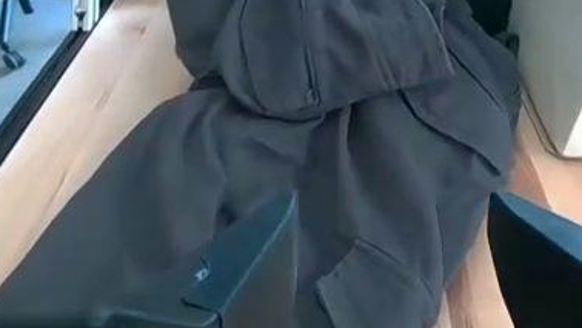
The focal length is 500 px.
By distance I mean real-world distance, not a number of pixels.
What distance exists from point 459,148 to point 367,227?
0.098 meters

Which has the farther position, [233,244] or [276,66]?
[276,66]

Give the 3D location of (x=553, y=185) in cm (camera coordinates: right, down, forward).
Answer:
(19.8, 1.7, 35.6)

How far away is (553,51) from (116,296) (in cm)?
35.4

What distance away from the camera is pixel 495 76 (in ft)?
1.256

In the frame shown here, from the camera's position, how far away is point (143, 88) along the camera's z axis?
18.38 inches

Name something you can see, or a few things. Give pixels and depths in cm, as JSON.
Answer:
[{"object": "grey garment", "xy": [319, 125], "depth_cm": 36.4}]

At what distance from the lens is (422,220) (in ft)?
0.999

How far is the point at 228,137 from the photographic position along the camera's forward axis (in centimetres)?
35.8

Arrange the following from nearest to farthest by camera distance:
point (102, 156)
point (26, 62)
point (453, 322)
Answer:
1. point (453, 322)
2. point (102, 156)
3. point (26, 62)

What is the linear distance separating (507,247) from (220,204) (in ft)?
0.830

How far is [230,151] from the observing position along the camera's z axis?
0.353 meters

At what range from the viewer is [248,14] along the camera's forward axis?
36.8 centimetres

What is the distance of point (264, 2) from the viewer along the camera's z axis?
0.365 meters

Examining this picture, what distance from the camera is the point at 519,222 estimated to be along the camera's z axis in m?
0.087

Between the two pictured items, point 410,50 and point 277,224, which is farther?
point 410,50

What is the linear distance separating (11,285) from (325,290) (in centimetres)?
18.6

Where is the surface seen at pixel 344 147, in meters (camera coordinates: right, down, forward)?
(0.038, -0.012, 0.347)
